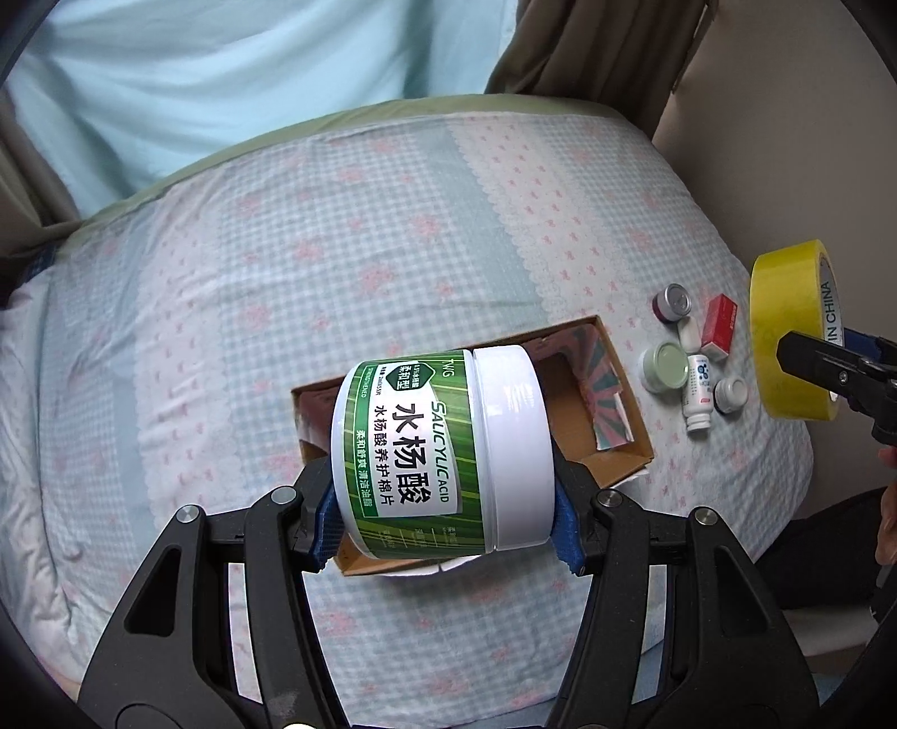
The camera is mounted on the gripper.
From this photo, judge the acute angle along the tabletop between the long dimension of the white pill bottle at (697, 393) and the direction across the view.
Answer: approx. 87°
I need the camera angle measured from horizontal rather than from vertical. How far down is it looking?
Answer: approx. 73°
